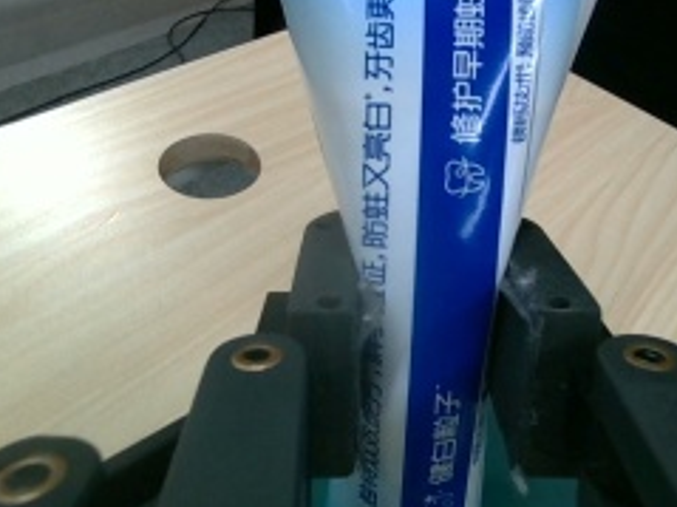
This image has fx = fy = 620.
Could you figure out which of the point at x=652, y=482 and the point at x=505, y=281 is farther away? -> The point at x=505, y=281.
So how far is the point at x=652, y=482 from the point at x=171, y=332? Answer in inches. -> 8.0 in.
Along the viewing direction, how far away is the point at x=488, y=86? Answer in inches. -> 3.0 in.
Which is further into the scene, the point at x=242, y=126 or the point at x=171, y=332? -> The point at x=242, y=126.
How far is the point at x=7, y=392 from me, looking through this camera? Answer in inches. -> 8.4 in.
In the actual world, the point at x=213, y=386 is how far from the point at x=7, y=392? Answer in inches. -> 7.1 in.
